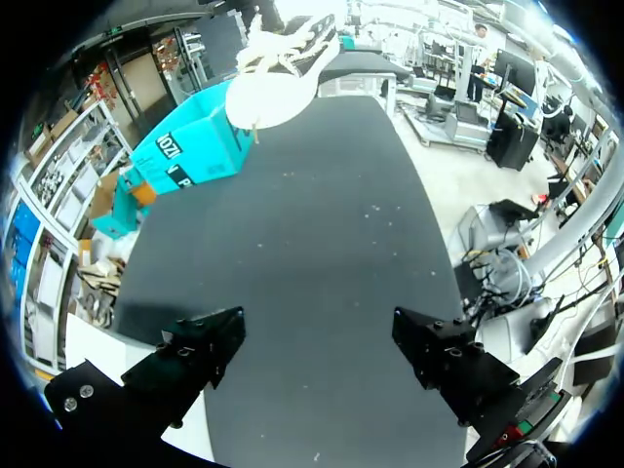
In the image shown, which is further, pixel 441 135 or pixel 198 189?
pixel 441 135

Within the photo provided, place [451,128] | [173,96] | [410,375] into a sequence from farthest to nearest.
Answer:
[173,96], [451,128], [410,375]

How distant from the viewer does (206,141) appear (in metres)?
0.33

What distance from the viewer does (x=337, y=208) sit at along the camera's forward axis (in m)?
0.34

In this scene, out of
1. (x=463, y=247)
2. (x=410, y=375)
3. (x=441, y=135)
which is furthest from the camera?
(x=441, y=135)

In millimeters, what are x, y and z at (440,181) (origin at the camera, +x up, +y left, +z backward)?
(452, -899, -1327)

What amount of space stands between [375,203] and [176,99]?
4213mm

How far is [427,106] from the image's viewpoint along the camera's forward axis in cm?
172.9

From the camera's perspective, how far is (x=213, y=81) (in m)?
1.15

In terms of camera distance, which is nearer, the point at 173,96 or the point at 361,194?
the point at 361,194

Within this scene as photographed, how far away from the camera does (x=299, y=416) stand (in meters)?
0.18

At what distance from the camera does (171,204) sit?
0.41 m

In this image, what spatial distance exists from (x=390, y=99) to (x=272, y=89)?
1.36m

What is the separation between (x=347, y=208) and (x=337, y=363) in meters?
0.24

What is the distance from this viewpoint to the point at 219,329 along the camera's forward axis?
79 millimetres

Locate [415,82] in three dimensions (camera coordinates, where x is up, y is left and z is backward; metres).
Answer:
(2.327, -1.379, -2.096)

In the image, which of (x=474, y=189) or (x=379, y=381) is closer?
(x=379, y=381)

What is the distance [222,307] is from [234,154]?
32.2 cm

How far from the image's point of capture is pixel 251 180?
0.40 metres

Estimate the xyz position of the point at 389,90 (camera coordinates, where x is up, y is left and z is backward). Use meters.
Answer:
(1.000, -0.450, -1.034)

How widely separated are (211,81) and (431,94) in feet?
7.39

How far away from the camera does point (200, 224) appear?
0.36 meters

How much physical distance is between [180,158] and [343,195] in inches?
14.56
